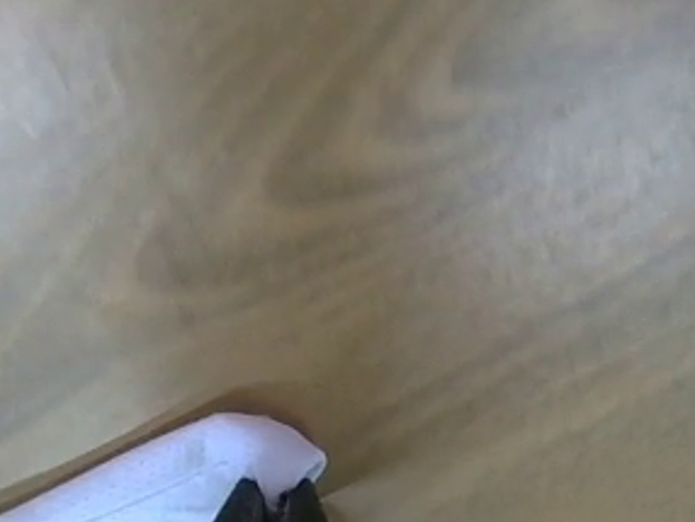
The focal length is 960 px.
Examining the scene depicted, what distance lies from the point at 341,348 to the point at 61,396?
4.3cm

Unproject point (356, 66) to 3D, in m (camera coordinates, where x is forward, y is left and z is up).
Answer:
(0.127, -0.001, 0.025)

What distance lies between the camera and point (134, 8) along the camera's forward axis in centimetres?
12.3

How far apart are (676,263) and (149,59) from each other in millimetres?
78

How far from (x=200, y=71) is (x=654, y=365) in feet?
0.26

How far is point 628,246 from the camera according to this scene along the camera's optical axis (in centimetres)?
13.7

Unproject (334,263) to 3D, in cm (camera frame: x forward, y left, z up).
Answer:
(13.7, 0.2, -0.1)

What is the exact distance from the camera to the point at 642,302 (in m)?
0.14

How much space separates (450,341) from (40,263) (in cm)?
6.0

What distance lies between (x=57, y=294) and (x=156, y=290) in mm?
14

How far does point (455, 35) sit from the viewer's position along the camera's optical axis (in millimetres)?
126

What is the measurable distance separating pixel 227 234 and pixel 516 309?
43mm

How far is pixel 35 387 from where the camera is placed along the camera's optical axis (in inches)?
5.59

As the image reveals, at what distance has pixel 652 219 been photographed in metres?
0.14

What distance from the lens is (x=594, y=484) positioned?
0.15 m

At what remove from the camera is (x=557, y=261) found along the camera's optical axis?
0.14 m

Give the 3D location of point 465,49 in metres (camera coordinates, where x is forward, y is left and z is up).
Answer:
(0.127, -0.015, 0.027)

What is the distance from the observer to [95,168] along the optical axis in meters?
0.13
